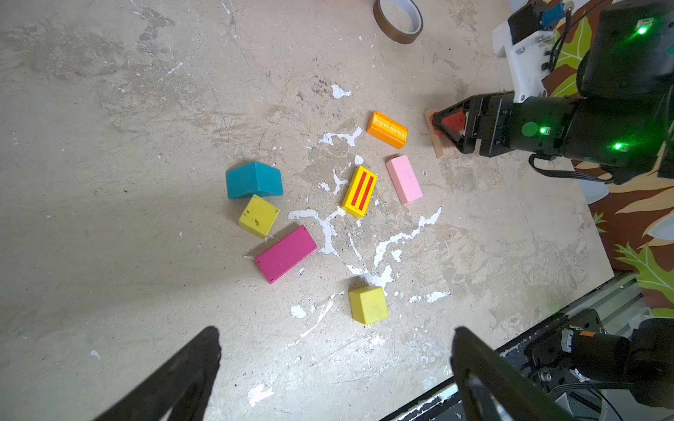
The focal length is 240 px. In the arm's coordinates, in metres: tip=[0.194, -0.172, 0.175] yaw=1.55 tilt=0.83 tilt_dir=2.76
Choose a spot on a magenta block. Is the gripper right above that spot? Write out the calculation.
Magenta block: at (289, 252)
Going straight down, the gripper lands at: (274, 308)
Gap right in the picture ~ 0.009 m
Gap up in the picture ~ 0.052 m
Picture right, in the arm's axes = (cos(yaw), sin(yaw)) = (cos(1.55), sin(1.55)) = (0.021, 1.000)
Picture up, in the arm's axes = (-sin(yaw), cos(yaw)) = (-1.000, 0.021)
Move = gap right * picture right + gap up * picture up = 0.009 * (0.021, 1.000) + 0.052 * (-1.000, 0.021) = (-0.052, 0.010) m
Target = tip + move = (0.194, -0.172) + (-0.052, 0.010) = (0.142, -0.162) m
Length of the move = sqrt((-0.052)**2 + 0.010**2) = 0.053 m
Lined up (within 0.02 m)? 0.053 >= 0.02, so no
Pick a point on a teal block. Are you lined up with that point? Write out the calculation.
Teal block: at (253, 179)
Going straight down, the gripper lands at: (274, 308)
Gap right in the picture ~ -0.032 m
Gap up in the picture ~ 0.117 m
Picture right, in the arm's axes = (cos(yaw), sin(yaw)) = (cos(1.55), sin(1.55)) = (0.021, 1.000)
Picture up, in the arm's axes = (-sin(yaw), cos(yaw)) = (-1.000, 0.021)
Move = gap right * picture right + gap up * picture up = -0.032 * (0.021, 1.000) + 0.117 * (-1.000, 0.021) = (-0.118, -0.030) m
Target = tip + move = (0.194, -0.172) + (-0.118, -0.030) = (0.076, -0.202) m
Length of the move = sqrt((-0.118)**2 + (-0.030)**2) = 0.122 m
Lined up (within 0.02 m)? 0.122 >= 0.02, so no
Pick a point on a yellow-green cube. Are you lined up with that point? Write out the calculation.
Yellow-green cube: at (368, 307)
Going straight down, the gripper lands at: (274, 308)
Gap right in the picture ~ 0.093 m
Gap up in the picture ~ 0.000 m
Picture right, in the arm's axes = (cos(yaw), sin(yaw)) = (cos(1.55), sin(1.55)) = (0.021, 1.000)
Picture up, in the arm's axes = (-sin(yaw), cos(yaw)) = (-1.000, 0.021)
Move = gap right * picture right + gap up * picture up = 0.093 * (0.021, 1.000) + 0.000 * (-1.000, 0.021) = (0.002, 0.093) m
Target = tip + move = (0.194, -0.172) + (0.002, 0.093) = (0.196, -0.079) m
Length of the move = sqrt(0.002**2 + 0.093**2) = 0.093 m
Lined up (within 0.02 m)? 0.093 >= 0.02, so no
